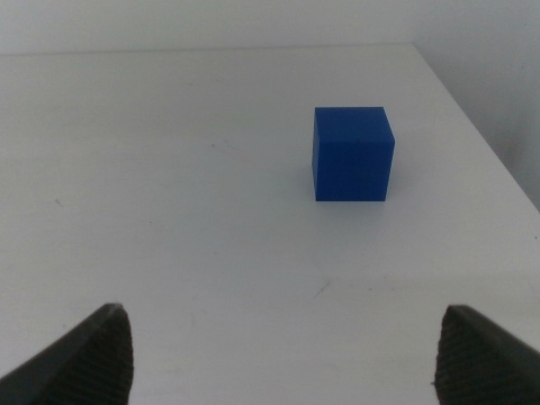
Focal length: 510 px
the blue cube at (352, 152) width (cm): 5
